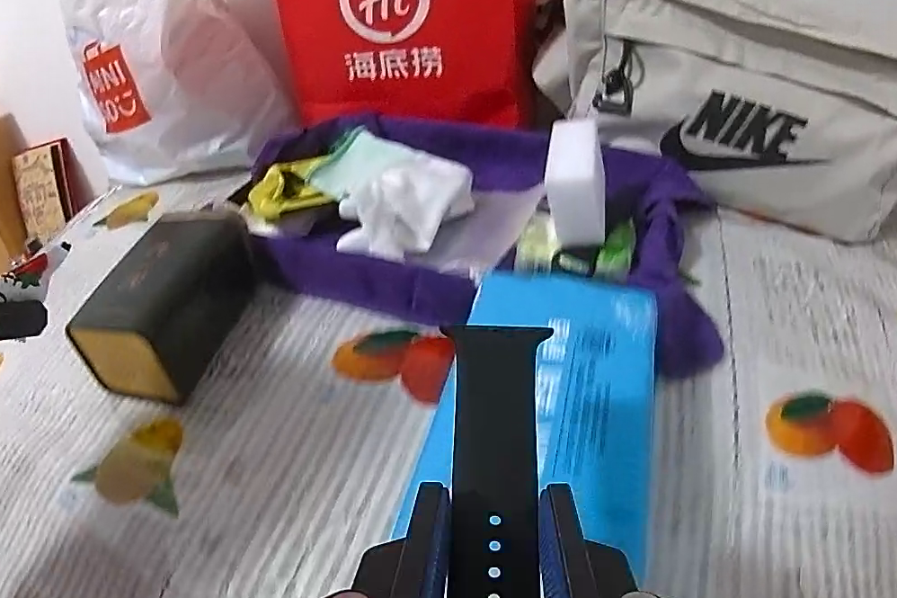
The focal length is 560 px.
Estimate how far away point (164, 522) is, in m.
0.24
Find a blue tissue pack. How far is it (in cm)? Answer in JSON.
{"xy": [595, 366], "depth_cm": 22.4}
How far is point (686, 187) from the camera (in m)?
0.38
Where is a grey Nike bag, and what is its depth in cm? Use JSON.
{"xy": [794, 119], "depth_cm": 34.9}
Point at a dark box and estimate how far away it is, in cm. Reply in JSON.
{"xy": [165, 309], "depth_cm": 26.8}
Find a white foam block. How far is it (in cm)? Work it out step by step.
Position in the image: (574, 183)
Opposite edges: (545, 183), (604, 183)
Span in the image = 604 − 545 = 59 px
Actual span ≈ 3.4 cm
Distance from the camera = focal length × actual span / span in the image = 560 × 3.4 / 59 = 32.3 cm
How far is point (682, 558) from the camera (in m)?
0.22
